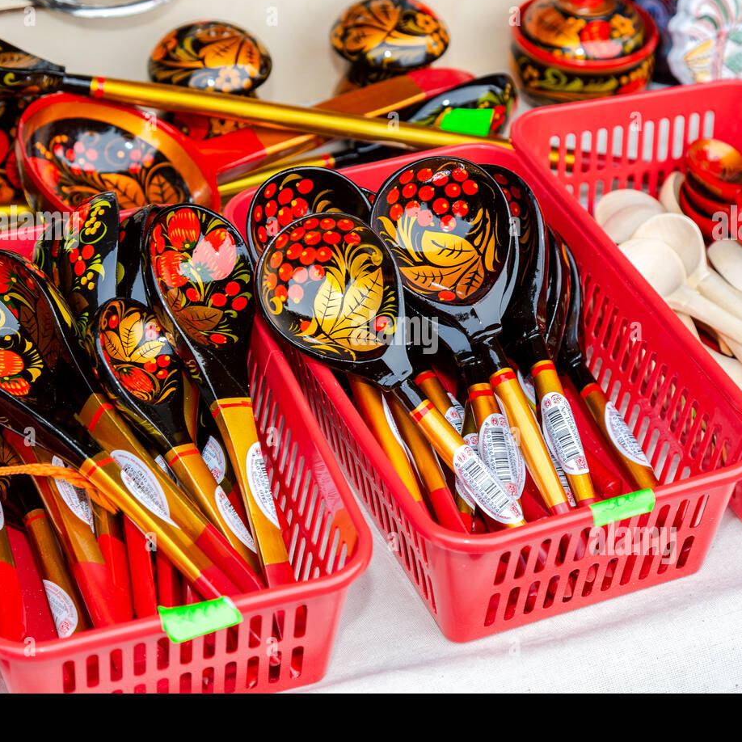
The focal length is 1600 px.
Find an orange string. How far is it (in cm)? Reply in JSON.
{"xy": [32, 470], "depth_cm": 69.5}
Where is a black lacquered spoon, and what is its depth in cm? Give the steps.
Location: (215, 347)
Opposite edges: (177, 205), (281, 580)
Span in the image = √((281 − 177)² + (580 − 205)²) = 389 px
Real span ≈ 18.5 cm
Distance = focal length × real span / span in the image = 1600 × 18.5 / 389 = 76.1 cm
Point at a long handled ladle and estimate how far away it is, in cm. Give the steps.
Location: (367, 337)
Opposite edges: (283, 231), (519, 526)
Span in the image = √((519 − 283)² + (526 − 231)²) = 378 px
Real span ≈ 17.8 cm
Distance = focal length × real span / span in the image = 1600 × 17.8 / 378 = 75.3 cm
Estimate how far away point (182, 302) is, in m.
0.766
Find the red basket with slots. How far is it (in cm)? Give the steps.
Location: (558, 544)
Opposite edges: (419, 590), (676, 346)
Span in the image = √((676 − 419)² + (590 − 346)²) = 354 px
Real span ≈ 16.1 cm
Distance = focal length × real span / span in the image = 1600 × 16.1 / 354 = 72.8 cm
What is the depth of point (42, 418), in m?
0.716
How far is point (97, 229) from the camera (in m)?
0.758
